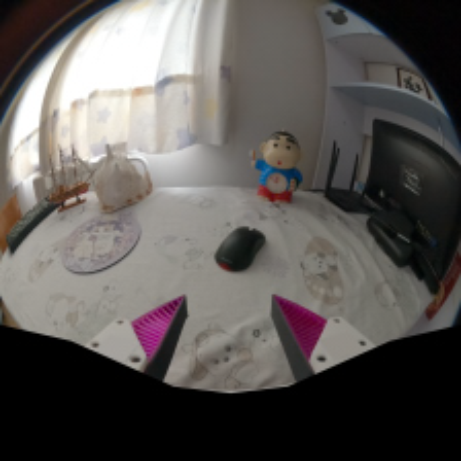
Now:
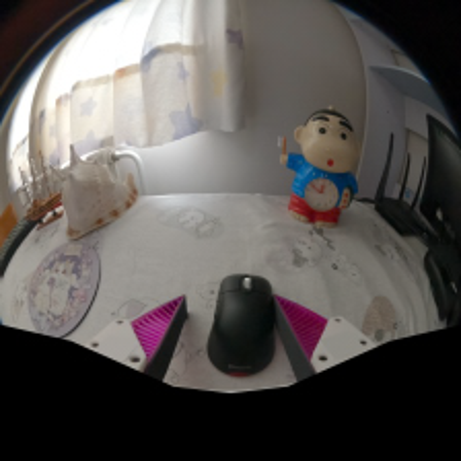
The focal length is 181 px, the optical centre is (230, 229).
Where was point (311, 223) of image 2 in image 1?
[272, 201]
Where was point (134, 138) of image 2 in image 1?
[146, 146]
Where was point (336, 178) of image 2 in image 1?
[285, 172]
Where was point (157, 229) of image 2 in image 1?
[175, 204]
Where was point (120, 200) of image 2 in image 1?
[143, 188]
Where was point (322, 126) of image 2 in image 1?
[275, 142]
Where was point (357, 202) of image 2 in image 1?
[308, 192]
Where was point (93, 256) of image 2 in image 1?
[131, 219]
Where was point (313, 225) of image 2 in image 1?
[273, 202]
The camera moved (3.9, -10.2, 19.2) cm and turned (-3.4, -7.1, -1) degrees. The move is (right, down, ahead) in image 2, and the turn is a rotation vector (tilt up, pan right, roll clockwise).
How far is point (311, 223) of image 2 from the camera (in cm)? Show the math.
In image 1: (272, 201)
Lens distortion: too large to triangulate
Depth ≈ 32.7 cm
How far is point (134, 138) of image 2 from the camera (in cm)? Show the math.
In image 1: (146, 146)
Lens distortion: too large to triangulate
Depth ≈ 46.2 cm
